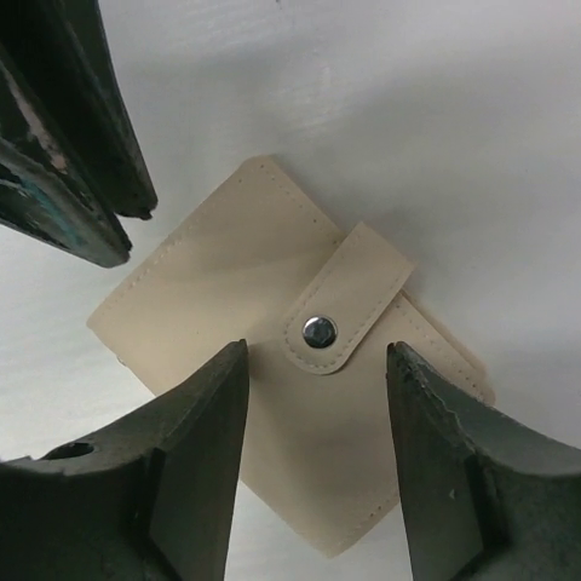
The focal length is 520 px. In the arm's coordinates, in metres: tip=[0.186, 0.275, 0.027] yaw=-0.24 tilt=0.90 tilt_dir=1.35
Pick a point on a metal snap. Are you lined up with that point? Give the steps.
Metal snap: at (318, 327)
Where the gripper would land, going straight down: (316, 350)
Gap right in the image ≈ 0.000 m
Gap up in the image ≈ 0.007 m
Image right, in the arm's axes = (cos(yaw), sin(yaw)) = (cos(-0.24), sin(-0.24)) = (0.971, -0.238)
Image up, in the arm's axes = (-sin(yaw), cos(yaw)) = (0.238, 0.971)
Move = gap right × image right + gap up × image up = 0.000 × (0.971, -0.238) + 0.007 × (0.238, 0.971) = (0.002, 0.007) m
Target = tip + move = (0.186, 0.275) + (0.002, 0.007) = (0.188, 0.282) m
Distance to move = √(0.002² + 0.007²) = 0.007 m
Lined up (within 0.02 m)? 0.007 < 0.02, so yes
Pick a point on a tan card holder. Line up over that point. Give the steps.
Tan card holder: at (258, 269)
Where the gripper would land, going straight down: (316, 350)
Gap right in the image ≈ -0.018 m
Gap up in the image ≈ 0.024 m
Image right, in the arm's axes = (cos(yaw), sin(yaw)) = (cos(-0.24), sin(-0.24)) = (0.971, -0.238)
Image up, in the arm's axes = (-sin(yaw), cos(yaw)) = (0.238, 0.971)
Move = gap right × image right + gap up × image up = -0.018 × (0.971, -0.238) + 0.024 × (0.238, 0.971) = (-0.012, 0.028) m
Target = tip + move = (0.186, 0.275) + (-0.012, 0.028) = (0.174, 0.303) m
Distance to move = √((-0.012)² + 0.028²) = 0.030 m
Lined up before the move (within 0.02 m)? 0.030 ≥ 0.02, so no
